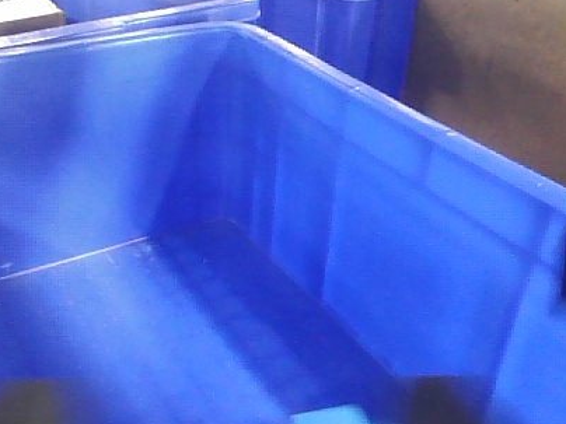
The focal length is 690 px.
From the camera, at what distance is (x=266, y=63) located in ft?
1.470

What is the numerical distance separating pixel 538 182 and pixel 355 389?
0.168 meters

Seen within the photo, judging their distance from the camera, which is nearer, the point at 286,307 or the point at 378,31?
the point at 286,307

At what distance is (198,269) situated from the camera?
495 mm

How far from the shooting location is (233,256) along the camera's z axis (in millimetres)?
509

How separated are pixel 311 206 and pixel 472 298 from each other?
0.129 meters

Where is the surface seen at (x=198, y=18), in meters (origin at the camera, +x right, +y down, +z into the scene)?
(-0.062, -0.141, 0.500)

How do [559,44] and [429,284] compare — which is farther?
[559,44]

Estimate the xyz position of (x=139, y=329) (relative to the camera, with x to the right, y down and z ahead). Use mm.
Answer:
(-93, 77, 441)

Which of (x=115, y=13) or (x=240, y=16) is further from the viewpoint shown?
(x=115, y=13)

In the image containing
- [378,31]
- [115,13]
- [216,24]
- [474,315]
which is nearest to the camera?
[474,315]

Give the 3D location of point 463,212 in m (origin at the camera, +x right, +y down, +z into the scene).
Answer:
(0.085, 0.000, 0.338)

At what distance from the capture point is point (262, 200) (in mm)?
495

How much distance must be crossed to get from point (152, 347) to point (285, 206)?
0.131 m

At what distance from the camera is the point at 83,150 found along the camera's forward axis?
0.449 metres

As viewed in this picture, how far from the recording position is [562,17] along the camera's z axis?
47.5cm

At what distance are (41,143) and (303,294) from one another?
7.94 inches

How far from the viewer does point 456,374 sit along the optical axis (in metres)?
0.375

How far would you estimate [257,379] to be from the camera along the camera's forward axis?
0.413m

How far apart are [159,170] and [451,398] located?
406 mm

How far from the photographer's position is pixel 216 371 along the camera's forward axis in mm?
416

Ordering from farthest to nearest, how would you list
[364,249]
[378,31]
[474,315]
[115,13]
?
[115,13]
[378,31]
[364,249]
[474,315]

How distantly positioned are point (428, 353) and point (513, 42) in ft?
0.823
